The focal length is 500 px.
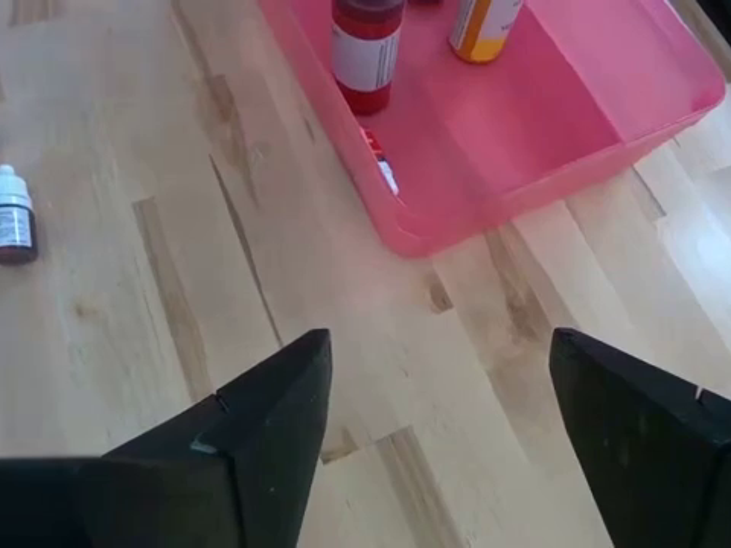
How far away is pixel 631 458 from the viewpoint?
74mm

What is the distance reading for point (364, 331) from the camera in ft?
0.802

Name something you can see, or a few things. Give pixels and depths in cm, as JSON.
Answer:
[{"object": "tray", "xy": [561, 137], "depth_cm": 29.1}]

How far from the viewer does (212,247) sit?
0.834ft

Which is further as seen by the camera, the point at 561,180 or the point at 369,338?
the point at 369,338

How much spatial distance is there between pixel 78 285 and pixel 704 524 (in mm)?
257

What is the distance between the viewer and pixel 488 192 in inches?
10.82

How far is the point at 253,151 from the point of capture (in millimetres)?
274

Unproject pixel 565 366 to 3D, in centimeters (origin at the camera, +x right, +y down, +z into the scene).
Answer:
(4.0, 1.8, 9.6)

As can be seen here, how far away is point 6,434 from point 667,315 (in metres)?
0.320

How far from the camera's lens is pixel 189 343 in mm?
237

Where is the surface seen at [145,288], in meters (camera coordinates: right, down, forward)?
(-0.104, 0.007, 0.245)

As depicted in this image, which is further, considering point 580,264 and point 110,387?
point 580,264

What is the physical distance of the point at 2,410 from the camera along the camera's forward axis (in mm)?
223

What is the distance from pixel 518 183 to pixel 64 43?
10.51 inches

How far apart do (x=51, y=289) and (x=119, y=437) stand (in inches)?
3.05

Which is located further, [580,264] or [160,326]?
[580,264]

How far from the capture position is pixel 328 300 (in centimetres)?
24.9
